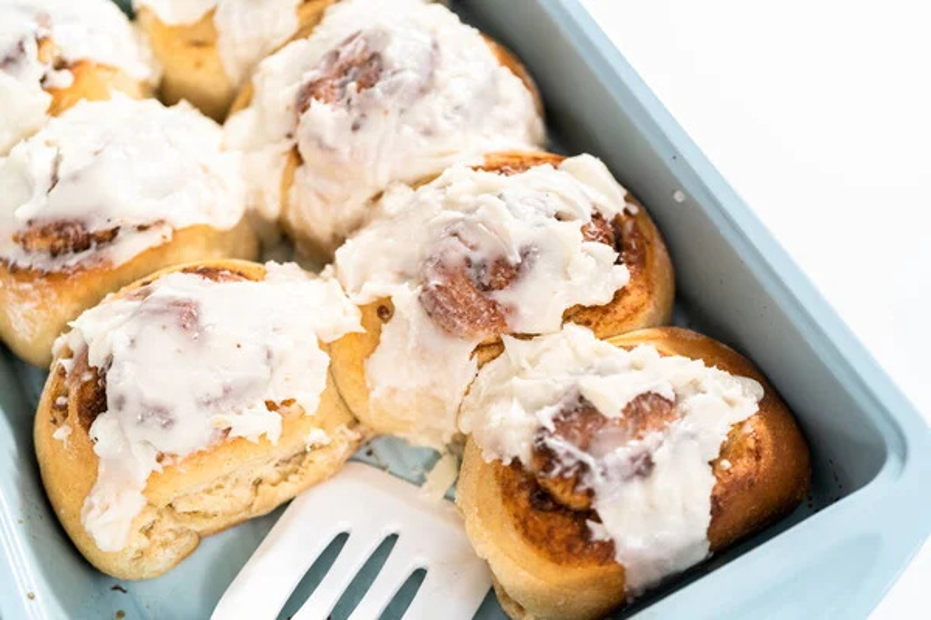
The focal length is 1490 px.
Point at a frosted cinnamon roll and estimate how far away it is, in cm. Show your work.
Location: (489, 279)
Edge pixels: (334, 363), (635, 202)
Span in the image = √((635 − 334)² + (363 − 202)²) = 341 px
Physical span ≈ 8.5 cm
Distance = focal length × physical span / span in the image = 1490 × 8.5 / 341 = 37.1 cm
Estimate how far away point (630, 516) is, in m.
0.335
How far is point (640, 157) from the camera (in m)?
0.386
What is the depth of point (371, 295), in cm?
37.3
